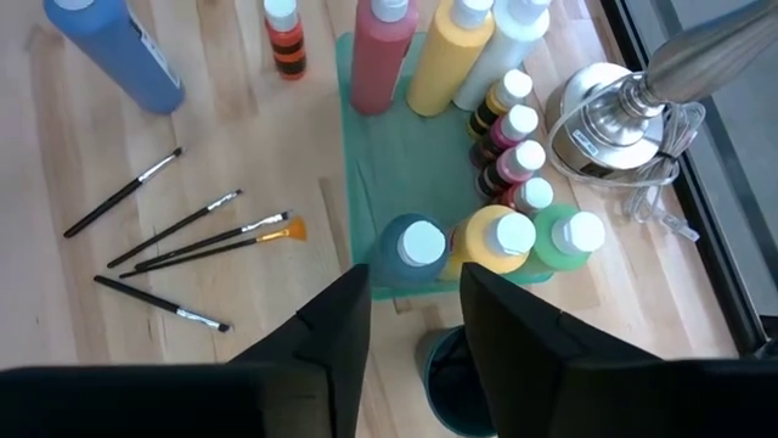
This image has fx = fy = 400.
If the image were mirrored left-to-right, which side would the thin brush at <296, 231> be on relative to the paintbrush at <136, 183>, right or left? left
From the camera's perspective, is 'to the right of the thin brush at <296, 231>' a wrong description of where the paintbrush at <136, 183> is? yes
